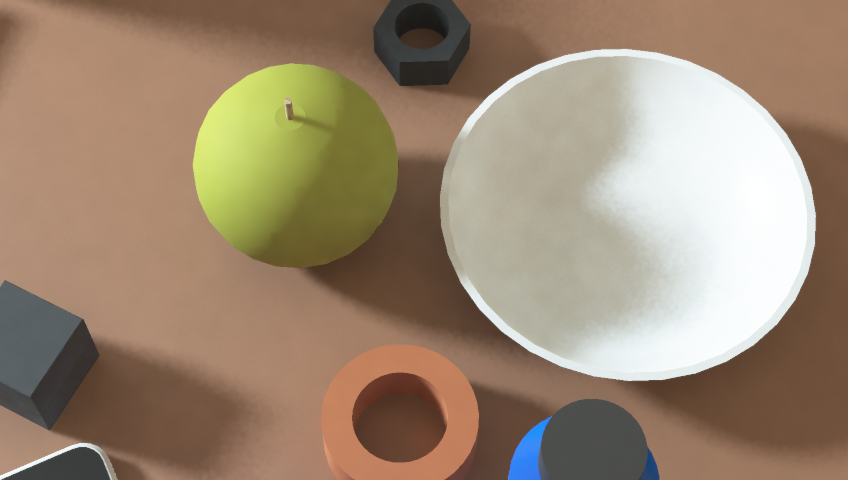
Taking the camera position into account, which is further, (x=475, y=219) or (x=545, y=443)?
(x=475, y=219)

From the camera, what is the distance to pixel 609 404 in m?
0.459

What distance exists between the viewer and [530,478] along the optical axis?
46.8 cm

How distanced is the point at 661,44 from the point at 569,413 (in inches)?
8.58

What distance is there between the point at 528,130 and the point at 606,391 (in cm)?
10.2

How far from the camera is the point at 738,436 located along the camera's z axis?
1.822 ft

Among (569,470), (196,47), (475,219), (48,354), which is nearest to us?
(569,470)

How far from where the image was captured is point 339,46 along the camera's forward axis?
62.7cm

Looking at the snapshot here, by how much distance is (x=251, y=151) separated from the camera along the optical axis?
1.749 ft

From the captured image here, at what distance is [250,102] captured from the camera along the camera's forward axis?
1.773 ft

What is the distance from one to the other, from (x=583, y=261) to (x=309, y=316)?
0.100 meters

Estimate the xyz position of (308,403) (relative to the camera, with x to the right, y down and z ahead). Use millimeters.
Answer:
(-40, 57, 560)

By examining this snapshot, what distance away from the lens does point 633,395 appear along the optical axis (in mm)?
562

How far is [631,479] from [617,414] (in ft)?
0.064

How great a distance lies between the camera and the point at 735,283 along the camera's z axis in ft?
1.878

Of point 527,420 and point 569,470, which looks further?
point 527,420

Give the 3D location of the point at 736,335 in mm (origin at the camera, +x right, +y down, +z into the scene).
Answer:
(107, 33, 550)
